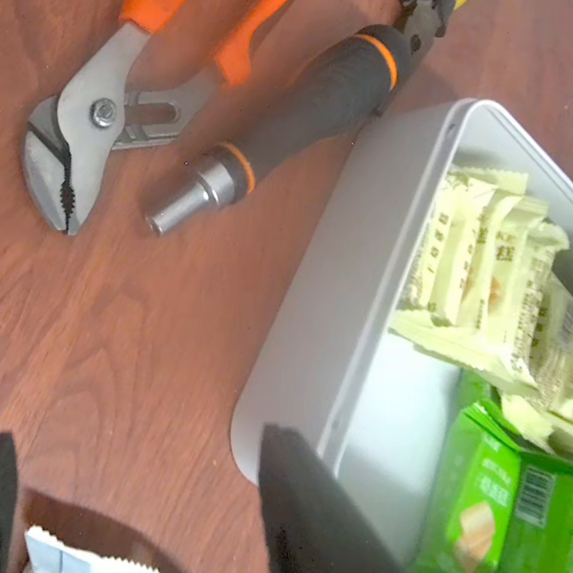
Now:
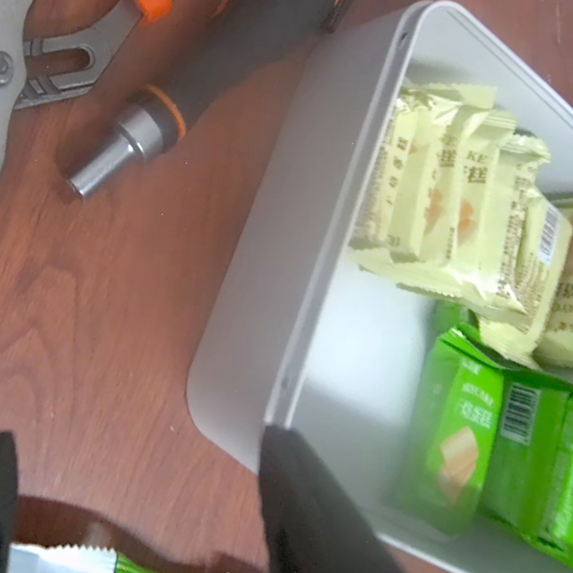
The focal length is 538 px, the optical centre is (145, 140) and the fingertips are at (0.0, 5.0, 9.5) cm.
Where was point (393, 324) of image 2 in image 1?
[421, 392]
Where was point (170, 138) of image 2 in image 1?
[240, 190]
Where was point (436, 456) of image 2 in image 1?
[455, 527]
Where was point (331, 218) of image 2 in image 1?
[381, 279]
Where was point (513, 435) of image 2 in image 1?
[528, 517]
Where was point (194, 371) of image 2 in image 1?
[238, 410]
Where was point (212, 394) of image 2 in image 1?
[259, 432]
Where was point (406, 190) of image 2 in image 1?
[445, 261]
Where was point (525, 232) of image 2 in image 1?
[544, 315]
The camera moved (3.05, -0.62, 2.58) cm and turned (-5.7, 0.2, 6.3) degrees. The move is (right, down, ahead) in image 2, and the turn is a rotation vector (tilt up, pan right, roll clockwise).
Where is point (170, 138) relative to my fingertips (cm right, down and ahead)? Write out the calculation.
Match in image 1: (240, 190)
Lens distortion: small
Without the rotation = (240, 190) rotated by (5.7, -0.2, -6.3) degrees = (240, 126)
Shift in x = 240 - 170 = 70 px
Pixels from centre = 240 - 145 = 95 px
Depth = (focal length * move right - pixels from centre * move ahead) / shift = (538 * 3.05 - 95 * 2.58) / 70 = (1640.9 - 245.1) / 70 = 1395.8 / 70 = 19.9 cm
Right of the camera = (x - centre x) * depth / focal length = (170 - 145) * 19.9 / 538 = 0.9 cm
Down from the camera = (y - centre y) * depth / focal length = (138 - 140) * 19.9 / 538 = -0.1 cm
From the fingertips = (right, down, depth) - fingertips = (0.9, -0.1, 19.9) - (0.0, 5.0, 9.5) = (0.9, -5.1, 10.4) cm
Between the fingers? no
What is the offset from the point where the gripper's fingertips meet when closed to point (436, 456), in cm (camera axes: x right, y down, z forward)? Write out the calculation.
Match in image 1: (455, 527)
Lens distortion: small, but non-square pixels can throw off triangulation
Depth ≈ 24.8 cm
Right of the camera ≈ 13.5 cm
Down from the camera ≈ 13.6 cm
From the fingertips = (right, down, depth) - fingertips = (13.5, 13.6, 24.8) - (0.0, 5.0, 9.5) = (13.5, 8.6, 15.3) cm
Between the fingers? no
